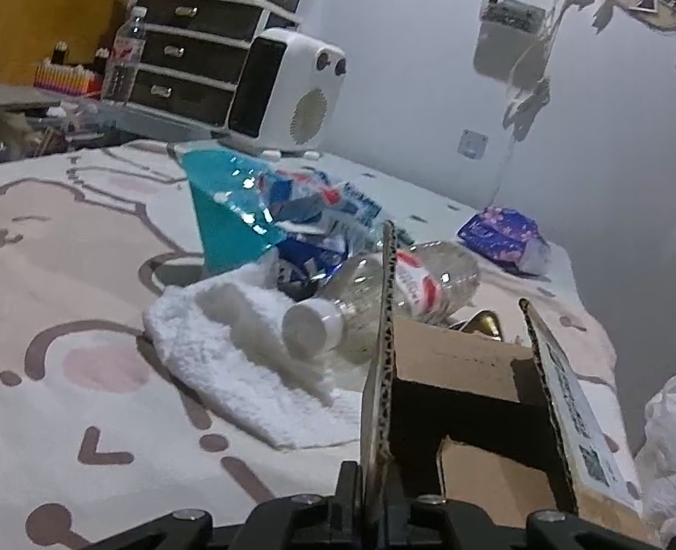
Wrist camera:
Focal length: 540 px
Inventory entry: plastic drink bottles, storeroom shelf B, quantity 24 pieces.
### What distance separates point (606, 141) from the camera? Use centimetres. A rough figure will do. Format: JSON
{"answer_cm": 103}

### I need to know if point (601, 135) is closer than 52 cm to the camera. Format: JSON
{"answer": false}

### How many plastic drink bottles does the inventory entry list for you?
The entry lists 24 pieces.

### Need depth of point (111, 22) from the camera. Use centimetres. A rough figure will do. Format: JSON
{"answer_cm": 129}

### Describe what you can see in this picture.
A cardboard box is at your gripper above a bed with a cartoon-patterned cover, where a white cloth, an empty plastic bottle and some shiny packaging lie, with a white heater and a set of drawers behind.

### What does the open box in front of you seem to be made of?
The open box seems to be made of brown corrugated cardboard.

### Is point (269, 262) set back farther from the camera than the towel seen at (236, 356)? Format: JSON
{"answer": true}

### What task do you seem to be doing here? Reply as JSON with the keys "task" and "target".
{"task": "holding or moving an open box over a bed", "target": "cardboard box"}

